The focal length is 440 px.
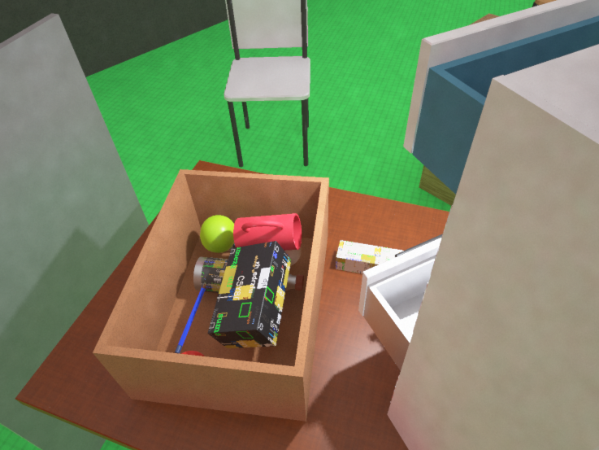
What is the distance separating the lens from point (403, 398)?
0.614 meters

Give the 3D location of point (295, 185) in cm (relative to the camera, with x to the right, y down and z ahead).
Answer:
(-0.8, -7.6, 85.6)

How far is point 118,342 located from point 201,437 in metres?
0.202

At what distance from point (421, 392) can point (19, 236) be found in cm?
95.9

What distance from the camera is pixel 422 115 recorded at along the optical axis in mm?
377

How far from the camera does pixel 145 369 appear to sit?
632 millimetres

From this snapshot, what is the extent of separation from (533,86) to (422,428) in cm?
48.1

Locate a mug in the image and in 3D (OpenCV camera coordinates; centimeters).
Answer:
(269,230), at (-5.4, 1.0, 77.9)

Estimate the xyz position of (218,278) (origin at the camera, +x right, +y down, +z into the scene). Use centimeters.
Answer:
(-15.4, 10.2, 82.8)

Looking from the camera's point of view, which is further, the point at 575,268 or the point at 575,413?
the point at 575,413

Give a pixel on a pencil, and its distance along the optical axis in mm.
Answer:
[186,329], 768 mm

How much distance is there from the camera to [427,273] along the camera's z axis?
2.204 ft

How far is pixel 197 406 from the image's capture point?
2.367ft

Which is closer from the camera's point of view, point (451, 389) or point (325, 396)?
point (451, 389)

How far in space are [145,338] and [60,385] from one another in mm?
176

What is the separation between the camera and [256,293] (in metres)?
0.700

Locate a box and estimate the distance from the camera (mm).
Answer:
(251, 296), 700 mm

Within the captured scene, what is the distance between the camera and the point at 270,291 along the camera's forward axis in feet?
2.323

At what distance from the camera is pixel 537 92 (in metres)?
0.264

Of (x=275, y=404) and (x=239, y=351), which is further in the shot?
(x=239, y=351)
